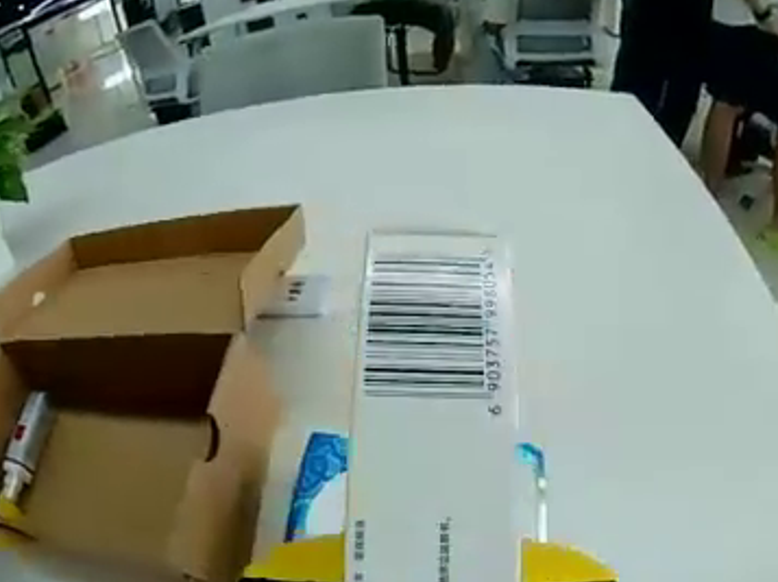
Operator: Before grasping, the arm should get the brown box seen at (x=125, y=373) into the image centre. Should the camera yaw left or right?
Robot: left
Operator: Moving sideways, through which edge could the brown box seen at (x=125, y=373) leave the frame after the shorter trip: left or right?
Robot: left
